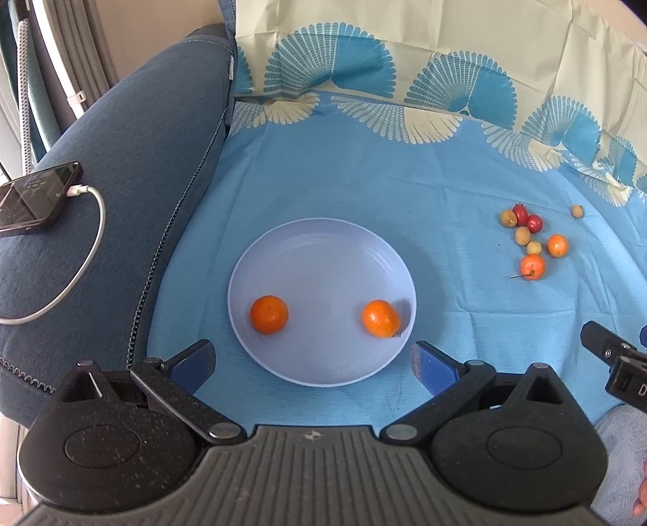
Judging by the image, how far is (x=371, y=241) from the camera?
35.4 centimetres

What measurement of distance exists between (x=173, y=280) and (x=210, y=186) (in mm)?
172

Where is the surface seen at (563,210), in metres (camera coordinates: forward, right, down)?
(0.431, 0.483, -0.118)

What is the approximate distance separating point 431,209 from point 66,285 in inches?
17.79

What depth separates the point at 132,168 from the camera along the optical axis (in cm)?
26.9

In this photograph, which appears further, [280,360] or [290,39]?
[290,39]

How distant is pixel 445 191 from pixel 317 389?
13.89 inches

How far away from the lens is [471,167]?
18.52 inches

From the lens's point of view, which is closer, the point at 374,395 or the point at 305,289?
the point at 374,395

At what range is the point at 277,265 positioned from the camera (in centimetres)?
34.3

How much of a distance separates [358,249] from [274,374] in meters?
0.177

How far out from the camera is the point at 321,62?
18.78 inches

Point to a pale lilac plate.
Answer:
(323, 242)

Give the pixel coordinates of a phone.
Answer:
(36, 198)

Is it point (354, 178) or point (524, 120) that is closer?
point (354, 178)

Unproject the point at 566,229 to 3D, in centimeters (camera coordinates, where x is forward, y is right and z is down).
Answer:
(40.7, 46.1, -7.7)

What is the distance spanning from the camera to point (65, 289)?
0.167m

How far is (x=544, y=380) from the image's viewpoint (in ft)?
0.243

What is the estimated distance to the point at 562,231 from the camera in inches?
15.91
